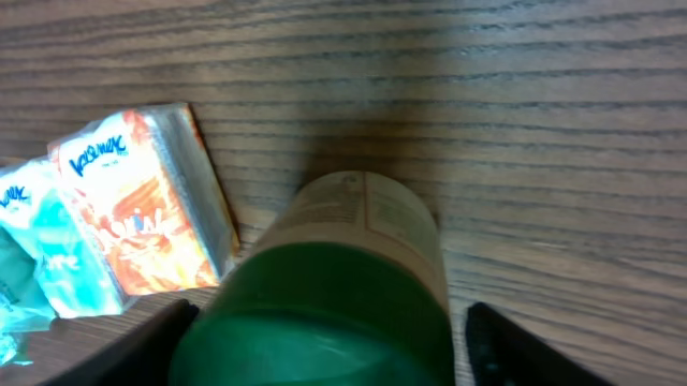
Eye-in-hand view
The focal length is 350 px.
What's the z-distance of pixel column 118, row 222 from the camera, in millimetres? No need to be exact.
Estimated at 137mm.
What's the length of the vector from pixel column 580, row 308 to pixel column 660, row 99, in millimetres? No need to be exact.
That's roughly 85mm.
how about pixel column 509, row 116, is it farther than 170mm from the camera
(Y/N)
N
